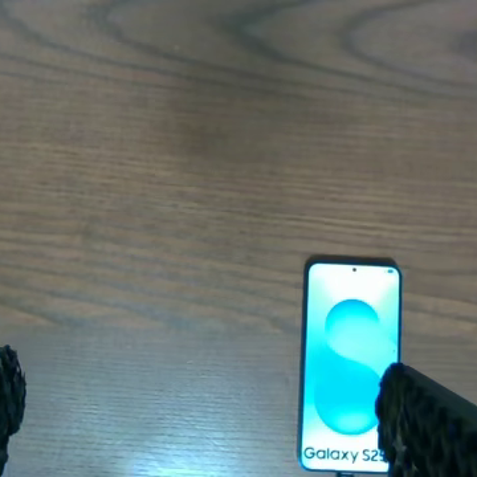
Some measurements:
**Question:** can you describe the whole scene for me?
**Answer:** a phone with a light blue screen lies face up on a dark brown wooden surface, towards the lower right. black textured gripper fingers poke in at the lower left and lower right, and the right one covers part of the phone. the rest of the surface is empty, with a bit of bluish glare at the bottom.

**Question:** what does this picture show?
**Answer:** it's a view down at a samsung galaxy style phone on a brown wooden surface, with black gripper fingers at the lower edges.

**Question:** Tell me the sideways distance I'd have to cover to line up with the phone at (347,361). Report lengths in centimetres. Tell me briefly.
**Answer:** Roughly 11.2 cm to the right.

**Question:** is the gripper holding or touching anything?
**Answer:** it isn't gripping anything, though the right finger overlaps the phone's edge in view

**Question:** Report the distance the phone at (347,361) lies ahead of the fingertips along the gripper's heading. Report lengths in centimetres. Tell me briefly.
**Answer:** It's 18.2 cm.

